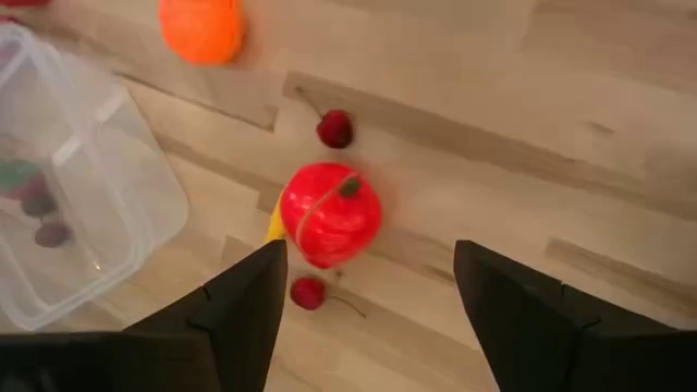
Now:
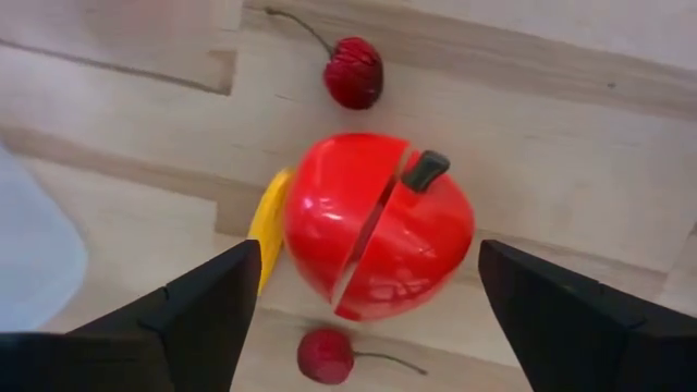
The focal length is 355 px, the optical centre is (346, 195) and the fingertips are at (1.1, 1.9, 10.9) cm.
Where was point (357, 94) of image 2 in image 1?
[334, 141]
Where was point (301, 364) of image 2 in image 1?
[292, 295]
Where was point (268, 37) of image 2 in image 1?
[296, 102]
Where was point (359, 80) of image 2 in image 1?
[335, 134]
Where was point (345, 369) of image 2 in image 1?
[317, 303]
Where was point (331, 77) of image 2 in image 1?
[320, 131]
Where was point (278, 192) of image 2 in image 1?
[284, 191]
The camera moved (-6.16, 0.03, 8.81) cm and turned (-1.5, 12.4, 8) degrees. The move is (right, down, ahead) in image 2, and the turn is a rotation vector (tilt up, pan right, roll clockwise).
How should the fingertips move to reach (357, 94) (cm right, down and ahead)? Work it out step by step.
In image 1: (334, 141)
Lens distortion: small
With the camera's turn undone = (334, 141) rotated by (1.5, -12.4, -8) degrees = (247, 137)
Disparity in x = 247 − 357 = -110 px
Pixels from centre = 247 − 346 = -99 px
Depth = (focal length × move right − pixels from centre × move ahead) ÷ disparity = (355 × (-6.16) − (-99) × 8.81) ÷ (-110) = (-2186.8 − (-872.19)) ÷ (-110) = -1314.61 ÷ (-110) = 12.0 cm
Right of the camera = (x − centre x) × depth ÷ focal length = (357 − 346) × 12.0 ÷ 355 = 0.4 cm
Down from the camera = (y − centre y) × depth ÷ focal length = (94 − 195) × 12.0 ÷ 355 = -3.4 cm
From the fingertips = (right, down, depth) − fingertips = (0.4, -3.4, 12.0) − (1.1, 1.9, 10.9) = (-0.7, -5.3, 1.1) cm
Between the fingers? no
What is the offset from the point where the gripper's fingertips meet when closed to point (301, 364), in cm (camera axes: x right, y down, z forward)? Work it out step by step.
In image 1: (292, 295)
Lens distortion: small
With the camera's turn undone = (292, 295) rotated by (1.5, -12.4, -8) degrees = (225, 303)
Disparity in x = 225 − 301 = -76 px
Pixels from centre = 225 − 346 = -121 px
Depth = (focal length × move right − pixels from centre × move ahead) ÷ disparity = (355 × (-6.16) − (-121) × 8.81) ÷ (-76) = (-2186.8 − (-1066.01)) ÷ (-76) = -1120.79 ÷ (-76) = 14.7 cm
Right of the camera = (x − centre x) × depth ÷ focal length = (301 − 346) × 14.7 ÷ 355 = -1.9 cm
Down from the camera = (y − centre y) × depth ÷ focal length = (364 − 195) × 14.7 ÷ 355 = 7.0 cm
From the fingertips = (right, down, depth) − fingertips = (-1.9, 7.0, 14.7) − (1.1, 1.9, 10.9) = (-3.0, 5.1, 3.8) cm
Between the fingers? no
